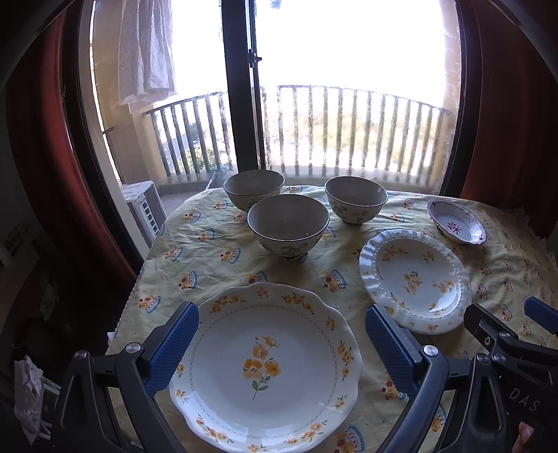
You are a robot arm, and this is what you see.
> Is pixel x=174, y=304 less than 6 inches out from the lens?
No
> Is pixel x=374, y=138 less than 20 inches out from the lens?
No
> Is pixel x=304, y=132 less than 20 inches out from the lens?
No
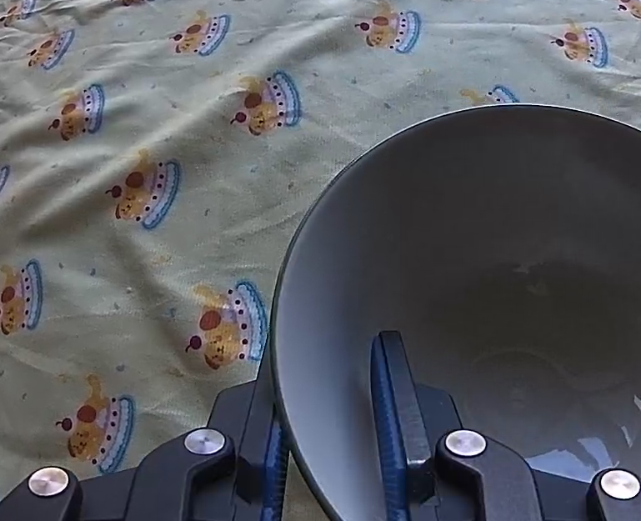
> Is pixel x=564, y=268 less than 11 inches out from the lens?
Yes
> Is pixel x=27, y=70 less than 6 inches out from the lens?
No
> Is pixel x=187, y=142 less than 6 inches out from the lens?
No
